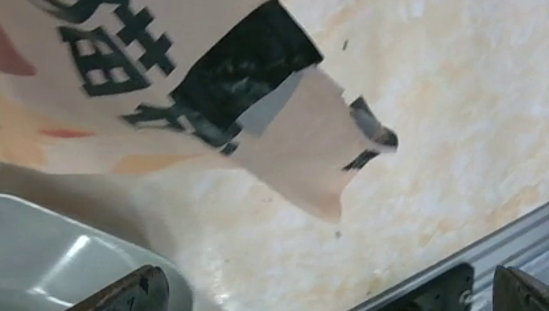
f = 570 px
### Camera distance of the surface at 300,16 (centimetres)? No need to be exact.
34

### The surface at 273,243: more than 90 centimetres from the lens or not? Yes or no?
No.

### Is the surface at 139,45 set back farther from the camera than the surface at 236,139? Yes or no?
No.

### Depth reading at the surface at 239,307 (centimetres)? No need to be exact.
41

